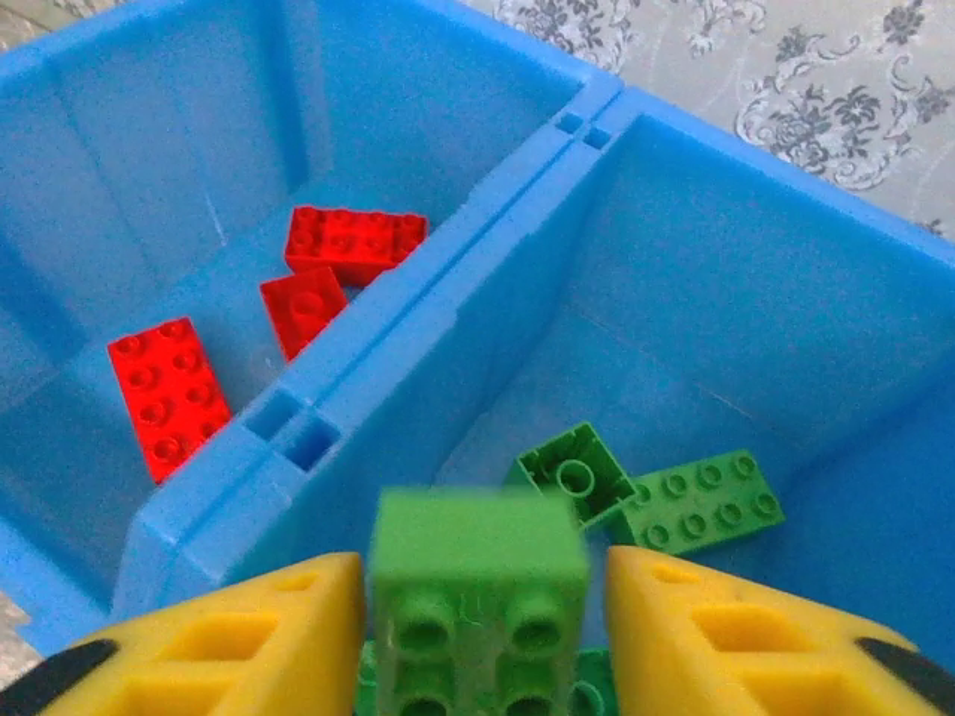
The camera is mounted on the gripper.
**If the green brick @ (705, 503) is going to bump into the green lego @ (479, 573) by moving sideways, it has to move which way in the picture, left or right?**
left

**If the gripper always grabs whichever remaining object is closest to the camera, would it grab the green brick @ (705, 503) later than the green lego @ (479, 573)?**
yes

